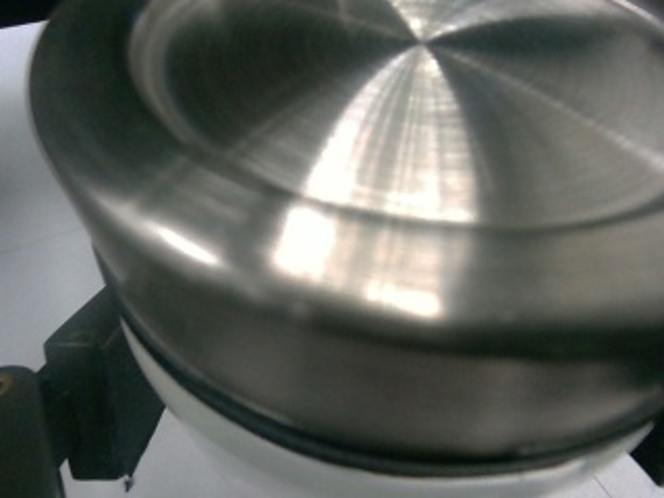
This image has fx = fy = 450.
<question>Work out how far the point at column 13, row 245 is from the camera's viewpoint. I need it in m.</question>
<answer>It's 0.224 m away.</answer>
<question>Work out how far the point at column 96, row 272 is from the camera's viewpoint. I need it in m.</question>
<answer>It's 0.213 m away.</answer>
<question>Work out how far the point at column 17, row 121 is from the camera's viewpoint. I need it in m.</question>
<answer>It's 0.287 m away.</answer>
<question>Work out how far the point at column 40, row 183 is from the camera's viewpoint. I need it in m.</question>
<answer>It's 0.252 m away.</answer>
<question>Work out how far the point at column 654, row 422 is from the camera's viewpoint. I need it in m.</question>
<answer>It's 0.073 m away.</answer>
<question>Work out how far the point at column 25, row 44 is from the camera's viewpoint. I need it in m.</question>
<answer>It's 0.345 m away.</answer>
